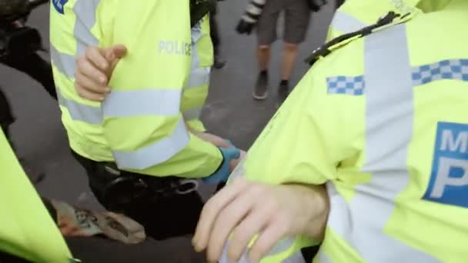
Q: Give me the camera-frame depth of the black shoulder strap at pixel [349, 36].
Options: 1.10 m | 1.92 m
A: 1.10 m
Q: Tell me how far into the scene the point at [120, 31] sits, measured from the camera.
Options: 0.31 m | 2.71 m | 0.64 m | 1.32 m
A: 1.32 m
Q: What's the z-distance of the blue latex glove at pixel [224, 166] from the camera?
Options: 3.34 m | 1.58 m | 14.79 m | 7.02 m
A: 1.58 m
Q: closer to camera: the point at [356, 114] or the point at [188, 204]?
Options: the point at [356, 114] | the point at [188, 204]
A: the point at [356, 114]
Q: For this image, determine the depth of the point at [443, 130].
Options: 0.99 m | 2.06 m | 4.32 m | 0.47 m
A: 0.99 m
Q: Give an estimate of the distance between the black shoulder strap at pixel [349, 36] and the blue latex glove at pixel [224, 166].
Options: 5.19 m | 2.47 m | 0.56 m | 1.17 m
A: 0.56 m
